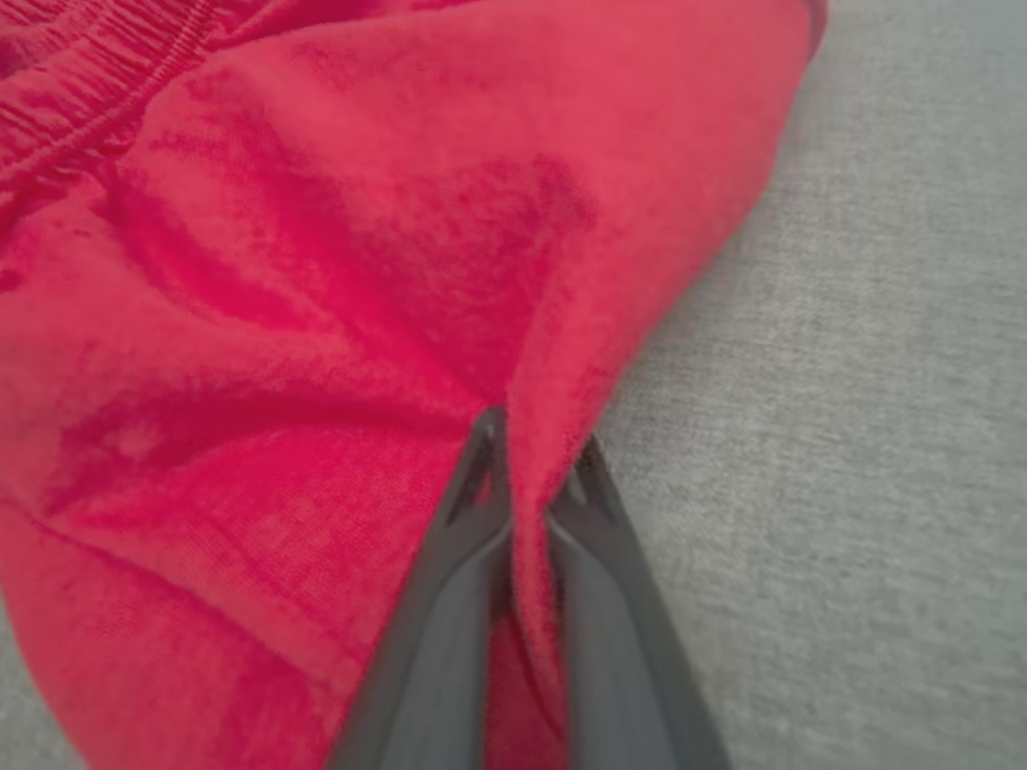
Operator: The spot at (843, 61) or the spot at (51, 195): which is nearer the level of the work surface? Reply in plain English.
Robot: The one that's lower is the spot at (843, 61).
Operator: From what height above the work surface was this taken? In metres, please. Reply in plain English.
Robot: The camera is 0.100 m above the work surface.
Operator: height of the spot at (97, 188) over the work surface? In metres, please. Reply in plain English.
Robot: The spot at (97, 188) is 0.024 m above the work surface.
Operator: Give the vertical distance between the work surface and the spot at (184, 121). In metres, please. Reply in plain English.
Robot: Measured up from the work surface, the spot at (184, 121) is at 0.033 m.
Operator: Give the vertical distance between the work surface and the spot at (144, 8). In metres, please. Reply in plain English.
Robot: The spot at (144, 8) is 0.039 m above the work surface.
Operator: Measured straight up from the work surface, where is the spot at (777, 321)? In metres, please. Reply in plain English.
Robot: The spot at (777, 321) is 0.000 m above the work surface.
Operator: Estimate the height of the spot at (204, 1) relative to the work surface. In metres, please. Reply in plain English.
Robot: The spot at (204, 1) is 0.037 m above the work surface.
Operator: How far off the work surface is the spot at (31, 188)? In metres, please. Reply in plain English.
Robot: Relative to the work surface, the height of the spot at (31, 188) is 0.028 m.
